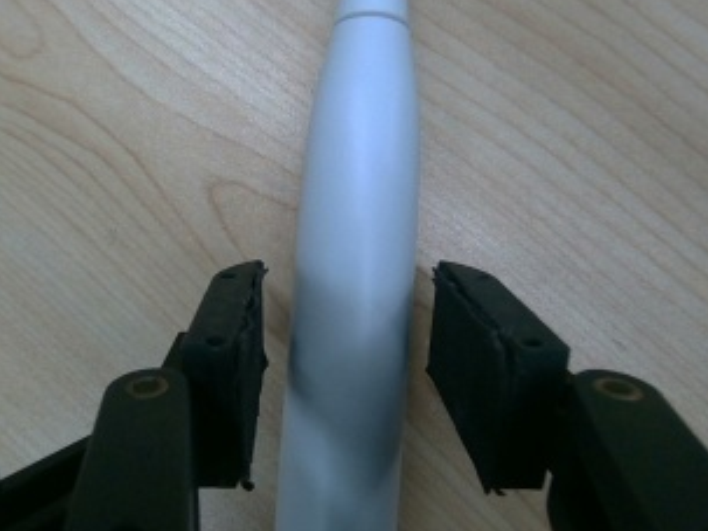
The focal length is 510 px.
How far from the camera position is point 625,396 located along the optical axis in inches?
2.70

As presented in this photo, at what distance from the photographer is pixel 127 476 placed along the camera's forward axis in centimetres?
5.1

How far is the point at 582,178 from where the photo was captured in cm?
12.1

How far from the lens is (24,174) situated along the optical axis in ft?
0.38

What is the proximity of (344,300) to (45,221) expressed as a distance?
80 mm

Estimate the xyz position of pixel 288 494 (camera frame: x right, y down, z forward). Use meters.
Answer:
(-0.012, 0.042, 0.091)

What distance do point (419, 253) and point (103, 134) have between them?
8.0 cm

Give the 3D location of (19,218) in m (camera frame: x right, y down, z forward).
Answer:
(-0.080, -0.011, 0.115)

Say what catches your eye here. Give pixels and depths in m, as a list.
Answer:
- electric toothbrush (349, 279): 0.085 m

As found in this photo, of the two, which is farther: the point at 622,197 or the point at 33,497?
the point at 622,197

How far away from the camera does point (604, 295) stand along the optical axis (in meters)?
0.12

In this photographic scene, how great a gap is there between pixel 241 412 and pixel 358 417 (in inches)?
0.89

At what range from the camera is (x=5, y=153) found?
0.376ft

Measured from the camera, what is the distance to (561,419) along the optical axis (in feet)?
0.23

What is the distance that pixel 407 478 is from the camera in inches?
4.67

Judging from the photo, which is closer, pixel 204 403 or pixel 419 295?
pixel 204 403

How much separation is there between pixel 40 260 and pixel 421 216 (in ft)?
0.30
